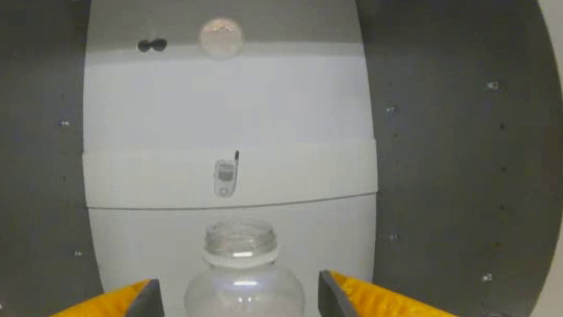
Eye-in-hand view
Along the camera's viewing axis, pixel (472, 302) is 244 mm out.
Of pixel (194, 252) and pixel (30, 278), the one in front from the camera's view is pixel (30, 278).
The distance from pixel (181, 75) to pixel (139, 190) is 183 mm.
